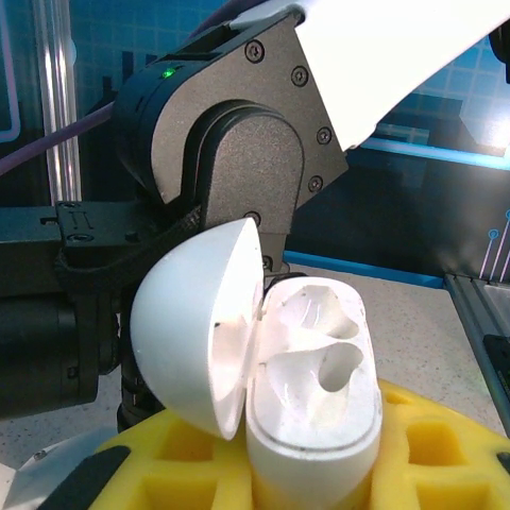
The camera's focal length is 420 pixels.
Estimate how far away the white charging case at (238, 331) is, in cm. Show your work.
Real size ≈ 4.3 cm
Edges: (156, 265), (379, 444)
Size in the image = √((379 - 156)² + (444 - 265)²) = 286 px
Depth = focal length · real size / size in the image = 420 · 4.3 / 286 = 6.3 cm
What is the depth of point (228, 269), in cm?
6.2
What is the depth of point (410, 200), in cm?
71.3
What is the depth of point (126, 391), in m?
0.168
